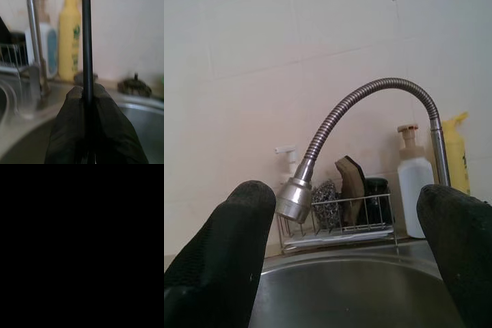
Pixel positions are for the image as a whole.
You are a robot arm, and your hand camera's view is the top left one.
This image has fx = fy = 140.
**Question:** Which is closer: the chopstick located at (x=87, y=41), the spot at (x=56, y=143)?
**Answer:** The spot at (x=56, y=143)

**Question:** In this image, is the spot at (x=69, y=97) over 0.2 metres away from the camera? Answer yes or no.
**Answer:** No

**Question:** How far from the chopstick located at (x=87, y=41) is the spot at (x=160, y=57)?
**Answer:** 0.32 metres

